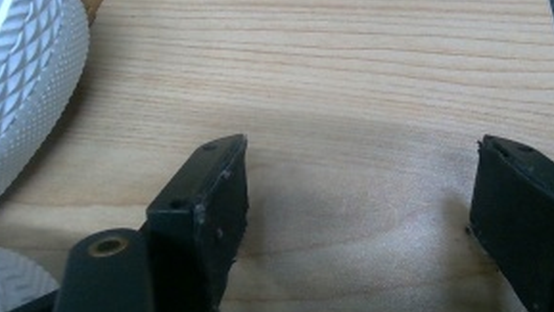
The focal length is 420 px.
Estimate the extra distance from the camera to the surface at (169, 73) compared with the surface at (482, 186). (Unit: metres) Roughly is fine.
roughly 0.05 m
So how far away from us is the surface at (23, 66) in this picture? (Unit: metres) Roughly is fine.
roughly 0.10 m
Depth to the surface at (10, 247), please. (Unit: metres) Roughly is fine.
roughly 0.11 m
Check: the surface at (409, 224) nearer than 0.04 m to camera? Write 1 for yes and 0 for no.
0
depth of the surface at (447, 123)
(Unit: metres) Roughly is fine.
roughly 0.12 m
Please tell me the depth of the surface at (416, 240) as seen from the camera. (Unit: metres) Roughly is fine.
roughly 0.10 m
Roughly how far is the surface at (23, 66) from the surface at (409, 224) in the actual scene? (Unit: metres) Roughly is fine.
roughly 0.10 m
